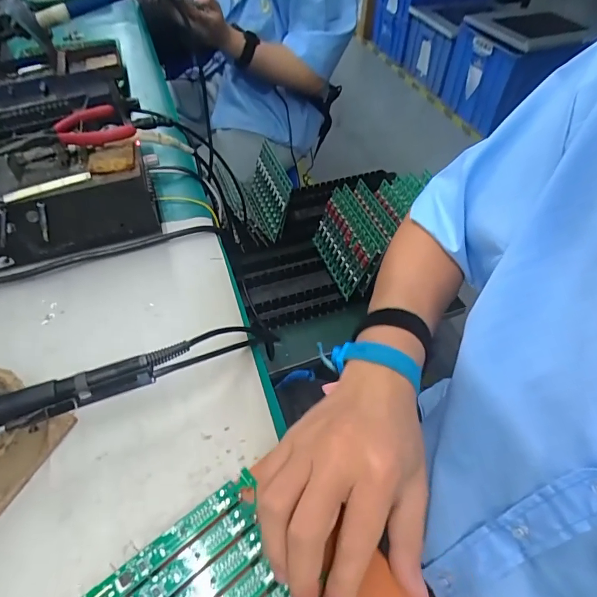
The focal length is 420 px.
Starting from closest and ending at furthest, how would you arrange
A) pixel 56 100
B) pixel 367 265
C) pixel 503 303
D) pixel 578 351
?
pixel 578 351 < pixel 503 303 < pixel 56 100 < pixel 367 265

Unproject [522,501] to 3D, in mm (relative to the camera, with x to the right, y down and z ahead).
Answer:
(167, 151, 313)

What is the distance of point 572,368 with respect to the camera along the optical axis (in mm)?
269

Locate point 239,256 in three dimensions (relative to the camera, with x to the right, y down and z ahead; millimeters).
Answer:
(-107, -76, 760)

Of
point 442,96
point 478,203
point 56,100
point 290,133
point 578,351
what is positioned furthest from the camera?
point 442,96

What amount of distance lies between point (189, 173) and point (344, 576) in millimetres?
446

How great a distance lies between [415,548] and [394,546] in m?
0.013

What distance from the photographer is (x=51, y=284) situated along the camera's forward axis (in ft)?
1.292

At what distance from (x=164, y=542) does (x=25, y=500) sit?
10.4cm

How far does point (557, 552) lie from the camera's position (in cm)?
29.6

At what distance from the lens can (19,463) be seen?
0.290m

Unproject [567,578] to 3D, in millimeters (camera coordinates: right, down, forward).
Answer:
(186, 194, 292)

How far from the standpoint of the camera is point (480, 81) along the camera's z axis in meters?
1.968

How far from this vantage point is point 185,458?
0.998 feet

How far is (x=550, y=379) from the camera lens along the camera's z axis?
0.286 metres

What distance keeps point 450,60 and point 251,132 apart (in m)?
1.662

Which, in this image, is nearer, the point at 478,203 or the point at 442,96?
the point at 478,203

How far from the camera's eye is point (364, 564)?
234 millimetres

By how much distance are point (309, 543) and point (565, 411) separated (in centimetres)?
18.8

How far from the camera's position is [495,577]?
0.333 metres

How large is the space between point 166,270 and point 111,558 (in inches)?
9.51

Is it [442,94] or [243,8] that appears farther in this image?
[442,94]

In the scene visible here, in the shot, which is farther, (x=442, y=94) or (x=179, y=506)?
(x=442, y=94)
